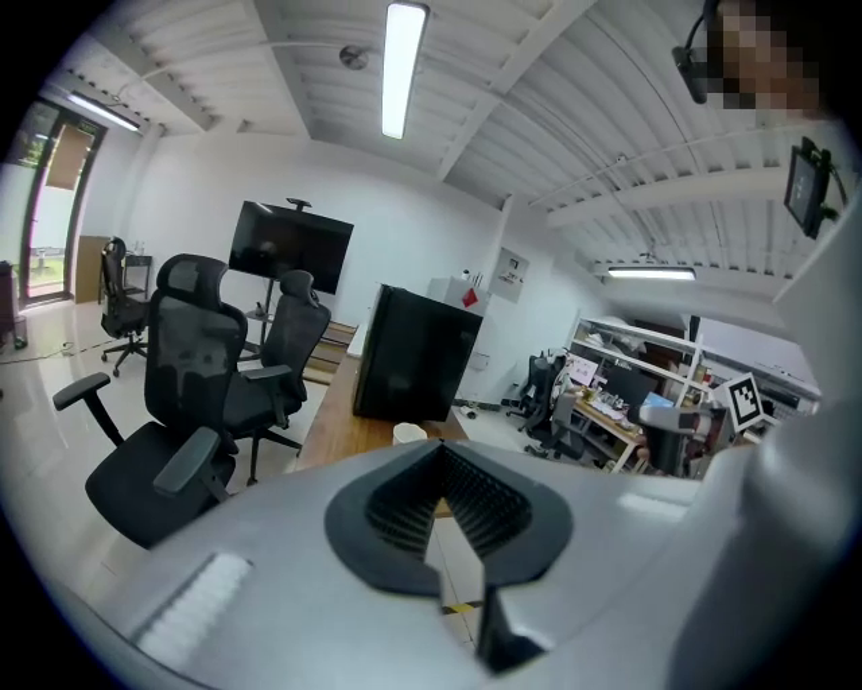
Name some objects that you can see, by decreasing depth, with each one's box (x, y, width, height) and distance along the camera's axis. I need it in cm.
- black office chair: [505, 356, 45, 63], 257.4 cm
- black office chair: [520, 356, 46, 82], 235.8 cm
- black television: [229, 201, 124, 93], 147.2 cm
- black office chair: [524, 389, 61, 71], 137.0 cm
- black office chair: [225, 271, 106, 216], 80.4 cm
- white cup: [393, 423, 34, 22], 59.7 cm
- wooden desk: [295, 357, 172, 113], 56.9 cm

